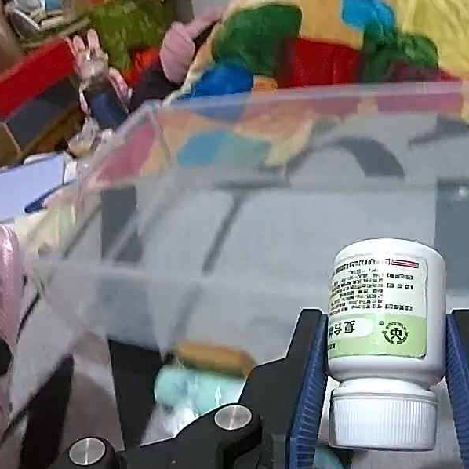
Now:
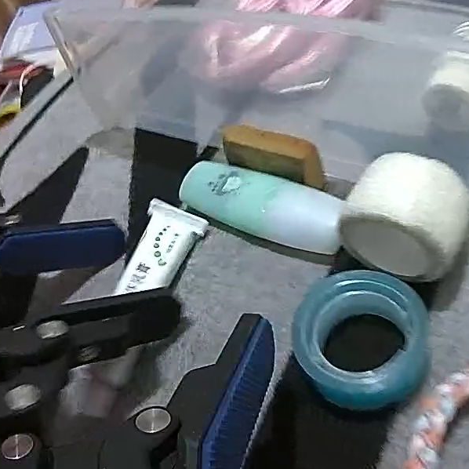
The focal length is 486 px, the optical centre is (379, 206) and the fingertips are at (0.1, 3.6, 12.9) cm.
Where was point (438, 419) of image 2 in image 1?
out of view
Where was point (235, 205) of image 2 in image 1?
[196, 402]
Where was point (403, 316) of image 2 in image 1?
out of view
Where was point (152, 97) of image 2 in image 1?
[113, 307]
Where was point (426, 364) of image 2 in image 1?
out of view
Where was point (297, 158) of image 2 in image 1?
[234, 361]
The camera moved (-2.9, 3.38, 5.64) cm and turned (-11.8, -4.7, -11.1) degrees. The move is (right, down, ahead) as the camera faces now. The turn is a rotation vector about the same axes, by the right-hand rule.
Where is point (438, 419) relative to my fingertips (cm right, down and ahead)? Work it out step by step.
In image 1: out of view, so can't triangulate
Depth by eye ≈ 11.7 cm
Right of the camera ≈ 1.5 cm
Down from the camera ≈ 5.5 cm
Offset = (right, down, depth) - fingertips = (1.5, 5.5, 11.7) - (0.1, 3.6, 12.9) = (1.4, 1.9, -1.2) cm
Is that point where the fingertips would close? maybe
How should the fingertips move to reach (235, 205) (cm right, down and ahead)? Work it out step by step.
In image 1: (196, 402)
Lens distortion: too large to triangulate
Depth by eye ≈ 17.2 cm
Right of the camera = (x - centre x) · depth / focal length = (235 - 379) · 17.2 / 486 = -5.1 cm
Down from the camera = (y - centre y) · depth / focal length = (205 - 206) · 17.2 / 486 = 0.0 cm
Offset = (right, down, depth) - fingertips = (-5.1, 0.0, 17.2) - (0.1, 3.6, 12.9) = (-5.2, -3.6, 4.3) cm
Is that point where the fingertips would close? no
